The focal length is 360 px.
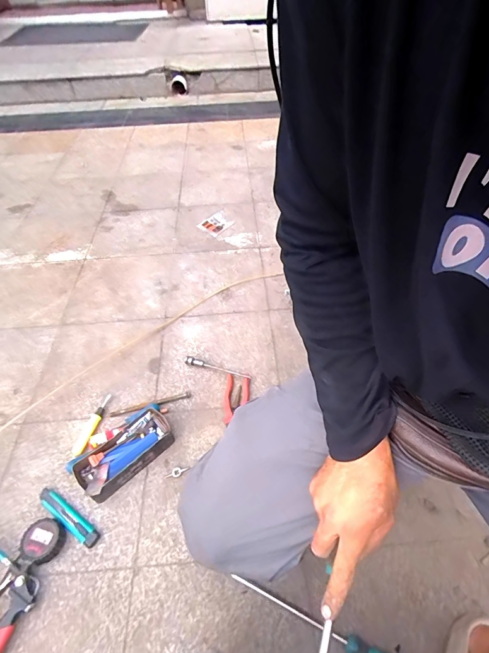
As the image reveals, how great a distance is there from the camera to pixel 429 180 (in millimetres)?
185

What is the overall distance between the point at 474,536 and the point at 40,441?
2.938 ft

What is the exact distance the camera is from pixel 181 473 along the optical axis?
30.28 inches

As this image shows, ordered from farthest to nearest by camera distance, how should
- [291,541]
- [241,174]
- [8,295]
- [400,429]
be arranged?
[241,174]
[8,295]
[291,541]
[400,429]

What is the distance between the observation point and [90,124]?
2.257 meters

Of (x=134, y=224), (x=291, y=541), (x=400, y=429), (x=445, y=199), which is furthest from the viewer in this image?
(x=134, y=224)

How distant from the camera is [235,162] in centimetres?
176.4

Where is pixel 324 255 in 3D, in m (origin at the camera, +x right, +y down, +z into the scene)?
(0.078, -0.069, 0.351)

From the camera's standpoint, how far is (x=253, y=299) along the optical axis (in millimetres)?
1101

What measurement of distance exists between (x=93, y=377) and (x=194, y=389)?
26.0 centimetres

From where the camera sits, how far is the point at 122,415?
2.806 feet

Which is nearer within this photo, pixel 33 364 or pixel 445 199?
pixel 445 199

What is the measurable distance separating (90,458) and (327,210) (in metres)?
0.689

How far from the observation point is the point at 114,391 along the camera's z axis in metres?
0.900

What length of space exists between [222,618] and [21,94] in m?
2.800

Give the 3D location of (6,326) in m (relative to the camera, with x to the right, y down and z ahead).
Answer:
(-0.674, -0.001, 1.052)

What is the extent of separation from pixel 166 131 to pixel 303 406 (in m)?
2.048

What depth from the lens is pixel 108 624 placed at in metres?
0.617

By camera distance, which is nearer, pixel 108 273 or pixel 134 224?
pixel 108 273

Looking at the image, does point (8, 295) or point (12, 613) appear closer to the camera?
point (12, 613)

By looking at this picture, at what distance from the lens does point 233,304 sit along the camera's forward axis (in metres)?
1.091

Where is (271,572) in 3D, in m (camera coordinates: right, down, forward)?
(0.037, 0.328, 0.497)

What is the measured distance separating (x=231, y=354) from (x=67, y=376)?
1.384 feet
